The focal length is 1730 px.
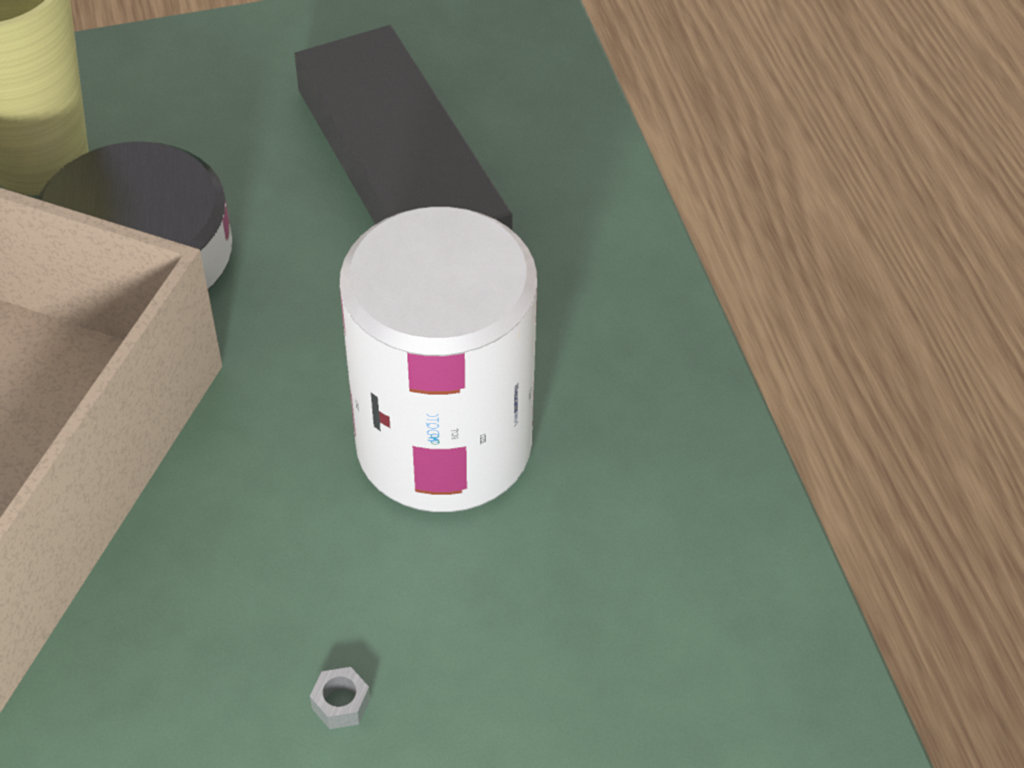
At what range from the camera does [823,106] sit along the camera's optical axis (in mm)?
1966

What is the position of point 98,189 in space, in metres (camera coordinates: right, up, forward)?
(-0.185, 0.087, 0.774)

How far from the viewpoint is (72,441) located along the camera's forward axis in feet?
2.10

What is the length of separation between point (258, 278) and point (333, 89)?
106 millimetres

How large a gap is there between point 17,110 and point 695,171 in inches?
47.60

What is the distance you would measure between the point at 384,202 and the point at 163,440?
15.1 cm

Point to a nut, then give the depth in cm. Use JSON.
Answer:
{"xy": [333, 684], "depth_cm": 65.5}

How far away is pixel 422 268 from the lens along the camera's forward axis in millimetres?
646

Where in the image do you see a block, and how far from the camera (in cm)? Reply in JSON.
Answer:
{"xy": [392, 129], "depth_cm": 81.2}

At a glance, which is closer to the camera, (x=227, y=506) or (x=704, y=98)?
(x=227, y=506)

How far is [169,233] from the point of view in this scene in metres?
0.76

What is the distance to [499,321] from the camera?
0.63 m

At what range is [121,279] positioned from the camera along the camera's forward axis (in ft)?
2.38

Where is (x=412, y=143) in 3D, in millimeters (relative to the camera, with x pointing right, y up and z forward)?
(-46, 112, 806)

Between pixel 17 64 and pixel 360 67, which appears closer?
pixel 17 64

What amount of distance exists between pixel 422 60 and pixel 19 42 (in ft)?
0.72

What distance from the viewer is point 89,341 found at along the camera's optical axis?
761 millimetres

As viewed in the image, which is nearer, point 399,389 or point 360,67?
point 399,389

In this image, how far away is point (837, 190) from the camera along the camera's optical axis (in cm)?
188.3
